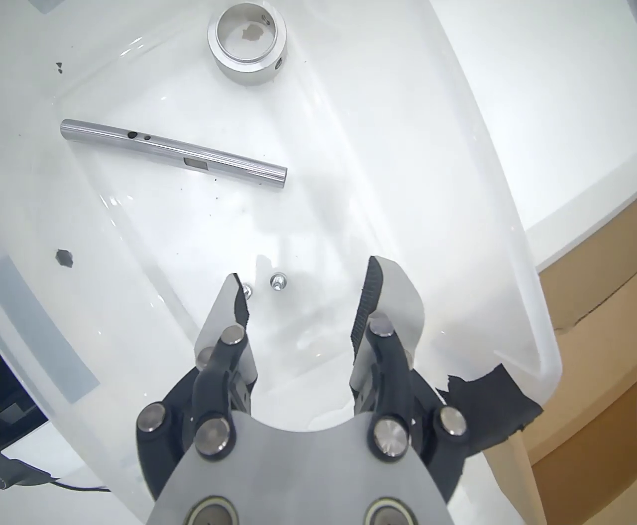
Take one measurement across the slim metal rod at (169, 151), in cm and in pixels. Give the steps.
Real span ≈ 15.6 cm
Edge pixels: (60, 125), (285, 179)
Span in pixels = √((285 - 60)² + (179 - 125)²) = 231 px
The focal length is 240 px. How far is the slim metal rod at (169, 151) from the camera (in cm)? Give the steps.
Distance from the camera = focal length × real span / span in pixels = 240 × 15.6 / 231 = 16.2 cm
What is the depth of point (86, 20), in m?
0.150
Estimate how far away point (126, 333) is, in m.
0.178
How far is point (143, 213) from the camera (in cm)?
17.0
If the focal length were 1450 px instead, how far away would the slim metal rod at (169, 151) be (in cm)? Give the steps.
Distance from the camera = focal length × real span / span in pixels = 1450 × 15.6 / 231 = 97.9 cm
